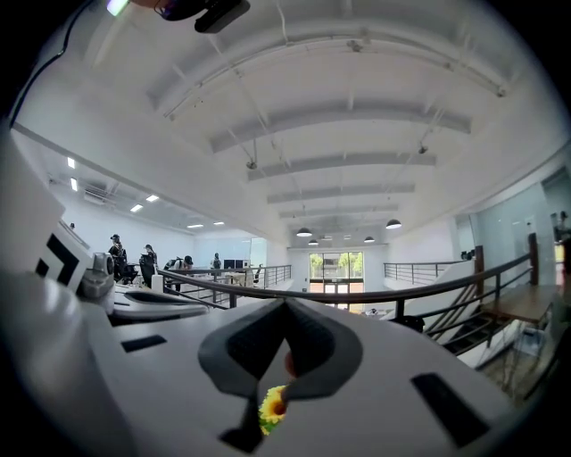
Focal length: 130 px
Find the distance between the surface at (326, 301) and the camera. Reply in plain English.
In this image, the depth of the surface at (326, 301) is roughly 887 millimeters.
The surface at (302, 294) — depth? Reply in plain English.
The camera depth at the surface at (302, 294) is 959 millimeters.
How far into the scene is the surface at (386, 294), counting from the camera? Reply in plain English.
The estimated depth of the surface at (386, 294) from the camera is 775 millimeters.
How long would a straight line from the surface at (302, 294) to the surface at (326, 301) be? Reply in plain English.
The 3D distance between the surface at (302, 294) and the surface at (326, 301) comes to 186 millimeters.
